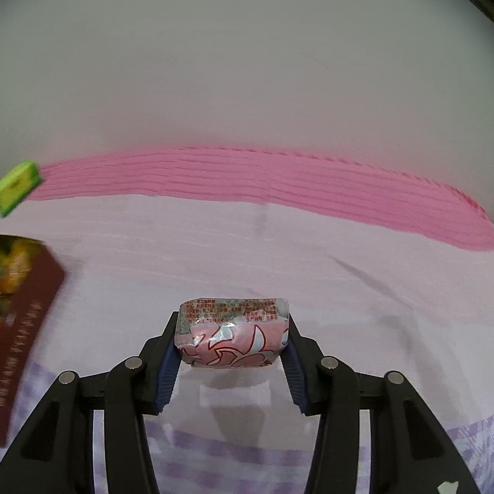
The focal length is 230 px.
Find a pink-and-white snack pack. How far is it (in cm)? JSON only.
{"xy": [233, 330], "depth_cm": 9.3}
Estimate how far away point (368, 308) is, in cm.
18.0
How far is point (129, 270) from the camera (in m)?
0.22
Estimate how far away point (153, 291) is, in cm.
20.0
